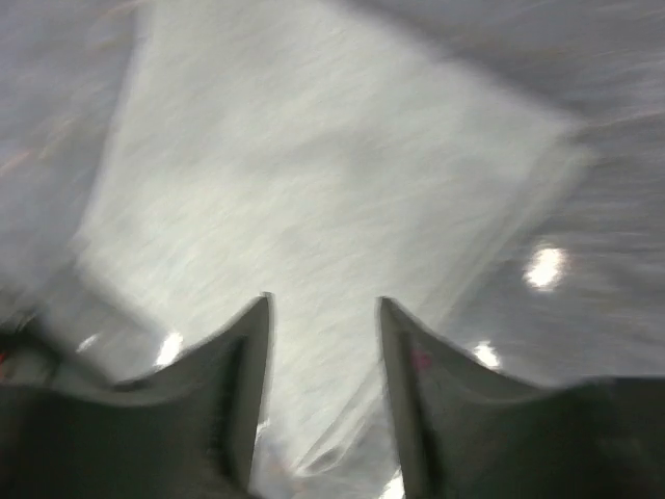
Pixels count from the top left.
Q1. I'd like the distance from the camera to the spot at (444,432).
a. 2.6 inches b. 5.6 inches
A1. a.

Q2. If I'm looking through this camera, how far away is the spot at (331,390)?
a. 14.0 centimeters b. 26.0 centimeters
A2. b.

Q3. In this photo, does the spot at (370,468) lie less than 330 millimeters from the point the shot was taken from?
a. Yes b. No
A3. a.

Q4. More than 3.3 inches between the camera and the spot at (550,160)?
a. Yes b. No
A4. a.

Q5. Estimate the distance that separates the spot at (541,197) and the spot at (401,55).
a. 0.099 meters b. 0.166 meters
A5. a.

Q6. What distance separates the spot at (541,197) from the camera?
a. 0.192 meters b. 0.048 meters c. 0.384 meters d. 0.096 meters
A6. a.

